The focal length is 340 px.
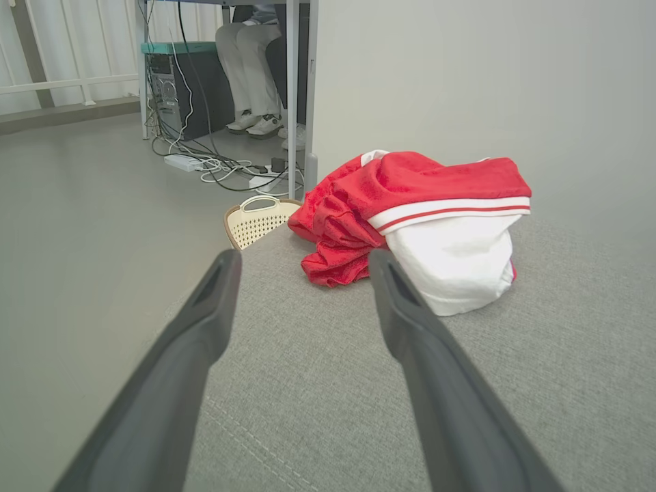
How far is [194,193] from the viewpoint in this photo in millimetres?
1329

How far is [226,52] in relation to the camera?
1665mm

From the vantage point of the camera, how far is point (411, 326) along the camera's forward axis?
76mm

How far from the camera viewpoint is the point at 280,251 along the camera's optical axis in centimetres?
36.6

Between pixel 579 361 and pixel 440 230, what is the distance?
0.137 meters

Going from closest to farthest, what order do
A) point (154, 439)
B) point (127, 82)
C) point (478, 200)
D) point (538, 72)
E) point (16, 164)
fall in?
point (154, 439)
point (478, 200)
point (538, 72)
point (16, 164)
point (127, 82)

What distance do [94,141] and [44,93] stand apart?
543 mm

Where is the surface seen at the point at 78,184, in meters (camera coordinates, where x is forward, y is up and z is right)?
(1.390, 0.268, -1.082)

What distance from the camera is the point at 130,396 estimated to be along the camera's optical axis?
0.197ft

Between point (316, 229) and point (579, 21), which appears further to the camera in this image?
point (579, 21)

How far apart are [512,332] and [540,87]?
612 mm

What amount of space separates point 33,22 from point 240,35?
123.4 centimetres

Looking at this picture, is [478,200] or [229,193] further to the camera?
[229,193]

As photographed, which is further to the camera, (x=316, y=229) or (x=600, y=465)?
(x=316, y=229)

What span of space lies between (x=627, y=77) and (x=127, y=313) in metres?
1.119

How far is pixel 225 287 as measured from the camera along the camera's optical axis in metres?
0.087

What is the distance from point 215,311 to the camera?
7.9 cm

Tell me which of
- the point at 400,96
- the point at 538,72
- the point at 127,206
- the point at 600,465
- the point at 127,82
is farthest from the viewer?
the point at 127,82

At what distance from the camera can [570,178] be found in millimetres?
701

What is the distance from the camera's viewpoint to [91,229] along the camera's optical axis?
1.121m

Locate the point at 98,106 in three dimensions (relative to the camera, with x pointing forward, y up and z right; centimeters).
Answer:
(206.6, 90.9, -148.8)

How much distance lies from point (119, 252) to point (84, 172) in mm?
749

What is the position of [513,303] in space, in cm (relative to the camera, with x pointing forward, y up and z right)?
(29.7, -5.0, 16.1)
